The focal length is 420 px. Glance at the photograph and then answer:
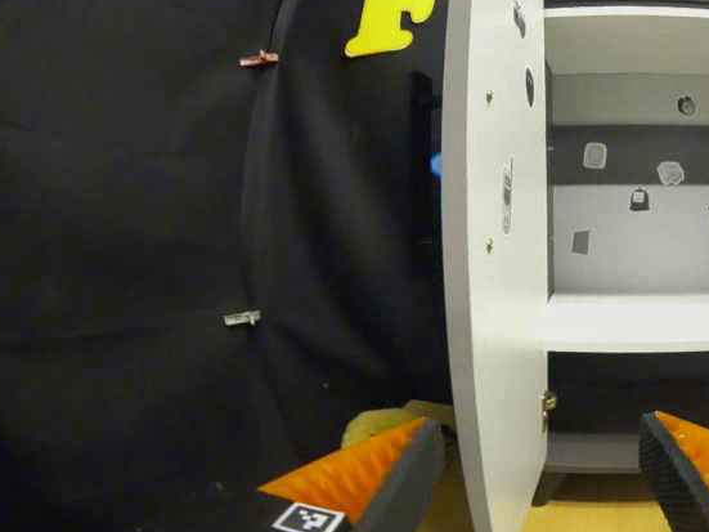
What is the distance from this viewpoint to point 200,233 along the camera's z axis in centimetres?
89.9

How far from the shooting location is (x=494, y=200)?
0.243m

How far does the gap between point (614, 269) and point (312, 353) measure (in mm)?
725

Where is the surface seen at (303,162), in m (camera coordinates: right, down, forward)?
(-0.138, -0.272, 0.981)

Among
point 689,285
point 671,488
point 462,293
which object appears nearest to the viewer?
point 671,488

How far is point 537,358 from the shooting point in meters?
0.366

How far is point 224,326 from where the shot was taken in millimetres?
942

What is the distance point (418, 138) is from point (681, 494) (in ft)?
2.901

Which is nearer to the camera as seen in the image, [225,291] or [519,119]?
[519,119]

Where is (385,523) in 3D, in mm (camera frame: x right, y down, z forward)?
(-1, 81, 96)

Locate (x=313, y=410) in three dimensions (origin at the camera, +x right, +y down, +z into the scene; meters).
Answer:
(-0.140, 0.421, 1.041)

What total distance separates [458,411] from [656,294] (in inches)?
19.92

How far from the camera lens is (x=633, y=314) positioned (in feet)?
1.473

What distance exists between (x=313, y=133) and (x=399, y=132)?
22.1cm

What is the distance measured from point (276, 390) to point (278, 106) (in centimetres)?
80.8

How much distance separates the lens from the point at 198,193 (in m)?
0.895

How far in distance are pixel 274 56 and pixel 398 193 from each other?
59.0 cm

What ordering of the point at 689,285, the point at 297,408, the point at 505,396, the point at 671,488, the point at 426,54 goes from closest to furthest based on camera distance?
1. the point at 671,488
2. the point at 505,396
3. the point at 689,285
4. the point at 426,54
5. the point at 297,408

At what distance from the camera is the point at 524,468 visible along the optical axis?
0.329 metres

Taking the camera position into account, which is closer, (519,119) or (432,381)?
(519,119)

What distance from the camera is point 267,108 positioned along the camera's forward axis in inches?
38.88

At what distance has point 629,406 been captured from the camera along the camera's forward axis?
0.495 metres
